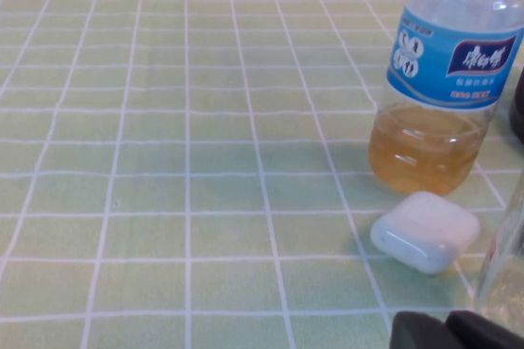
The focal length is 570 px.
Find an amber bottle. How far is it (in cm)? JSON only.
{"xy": [434, 105], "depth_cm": 31.1}
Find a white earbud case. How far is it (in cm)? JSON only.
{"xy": [427, 232], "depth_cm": 29.9}
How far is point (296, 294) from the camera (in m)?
0.290
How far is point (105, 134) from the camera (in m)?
0.402
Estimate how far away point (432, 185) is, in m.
0.345
